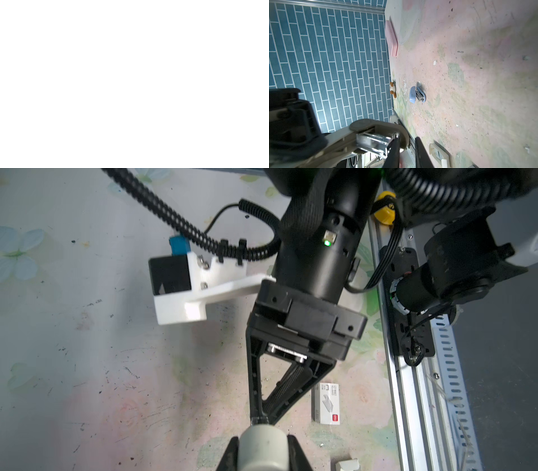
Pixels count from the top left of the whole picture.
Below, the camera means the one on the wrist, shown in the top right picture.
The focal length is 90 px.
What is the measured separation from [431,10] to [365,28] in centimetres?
66.5

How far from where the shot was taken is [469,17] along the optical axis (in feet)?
0.47

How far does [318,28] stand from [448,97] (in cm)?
86.2

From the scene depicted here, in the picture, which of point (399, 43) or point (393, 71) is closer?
point (399, 43)

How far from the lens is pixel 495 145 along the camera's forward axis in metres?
0.13

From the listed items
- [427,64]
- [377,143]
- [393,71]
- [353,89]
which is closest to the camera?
[377,143]

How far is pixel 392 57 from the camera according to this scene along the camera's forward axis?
622 millimetres

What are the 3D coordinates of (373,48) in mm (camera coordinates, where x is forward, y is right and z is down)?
(751, -253, -290)

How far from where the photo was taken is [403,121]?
559mm

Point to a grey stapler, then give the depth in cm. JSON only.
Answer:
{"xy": [412, 95], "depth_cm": 28.6}

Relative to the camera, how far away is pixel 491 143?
135 millimetres

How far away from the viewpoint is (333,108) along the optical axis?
0.70 meters

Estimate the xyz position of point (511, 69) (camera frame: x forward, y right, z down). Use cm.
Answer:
(10.7, 12.0, -1.9)

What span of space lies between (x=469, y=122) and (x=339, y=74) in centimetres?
80.5

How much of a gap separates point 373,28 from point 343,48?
10.35 inches

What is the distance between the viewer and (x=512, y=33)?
103 millimetres

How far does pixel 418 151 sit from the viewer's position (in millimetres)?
73

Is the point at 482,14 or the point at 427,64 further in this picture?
the point at 427,64
